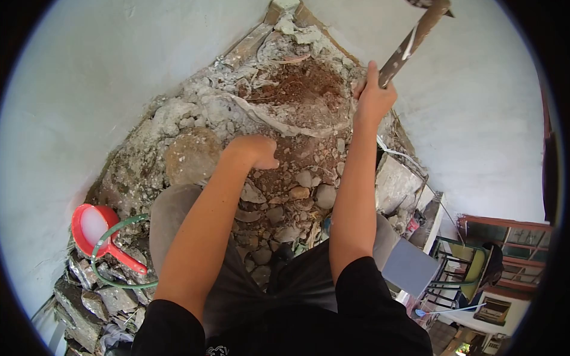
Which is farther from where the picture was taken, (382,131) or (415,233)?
(415,233)

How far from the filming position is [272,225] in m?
0.653

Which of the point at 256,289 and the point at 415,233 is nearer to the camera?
the point at 256,289

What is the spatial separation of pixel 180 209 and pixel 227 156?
11.2cm

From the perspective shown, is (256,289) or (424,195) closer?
(256,289)

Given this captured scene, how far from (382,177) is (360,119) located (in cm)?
51.1

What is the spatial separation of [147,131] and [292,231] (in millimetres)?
624

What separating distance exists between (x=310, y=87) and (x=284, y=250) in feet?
2.107

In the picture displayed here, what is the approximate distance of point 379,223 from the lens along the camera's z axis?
35.3 cm

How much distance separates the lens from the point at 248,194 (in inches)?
23.69

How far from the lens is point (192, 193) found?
0.274 meters

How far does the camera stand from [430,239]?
791mm

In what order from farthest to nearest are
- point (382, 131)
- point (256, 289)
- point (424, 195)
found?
1. point (424, 195)
2. point (382, 131)
3. point (256, 289)

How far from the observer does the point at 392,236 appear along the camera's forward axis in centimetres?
36.9

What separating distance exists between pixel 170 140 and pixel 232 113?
0.708ft

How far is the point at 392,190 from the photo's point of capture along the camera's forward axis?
75.8cm

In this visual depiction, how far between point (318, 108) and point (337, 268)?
512mm

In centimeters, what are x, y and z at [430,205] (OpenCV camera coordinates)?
(92.1, 17.3, 88.9)

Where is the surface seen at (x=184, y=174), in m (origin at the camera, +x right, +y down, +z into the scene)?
(-0.279, -0.009, 0.458)

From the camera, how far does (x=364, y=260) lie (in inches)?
10.86

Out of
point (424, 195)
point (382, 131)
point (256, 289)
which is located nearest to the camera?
point (256, 289)

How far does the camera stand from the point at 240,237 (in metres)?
0.613

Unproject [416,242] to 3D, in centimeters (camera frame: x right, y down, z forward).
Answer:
(77.0, 37.3, 82.5)
